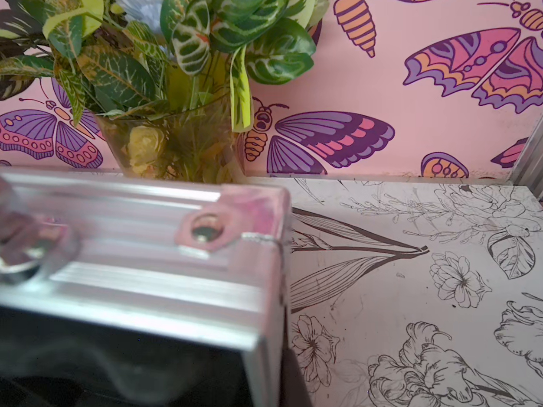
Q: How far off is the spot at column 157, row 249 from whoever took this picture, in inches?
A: 3 inches
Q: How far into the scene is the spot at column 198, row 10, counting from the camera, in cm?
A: 17 centimetres
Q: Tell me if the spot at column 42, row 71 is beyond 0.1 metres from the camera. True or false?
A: true
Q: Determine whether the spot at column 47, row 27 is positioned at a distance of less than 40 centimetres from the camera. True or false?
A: true
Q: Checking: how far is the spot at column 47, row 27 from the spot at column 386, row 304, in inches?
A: 14 inches
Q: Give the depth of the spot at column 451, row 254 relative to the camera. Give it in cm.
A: 34 centimetres
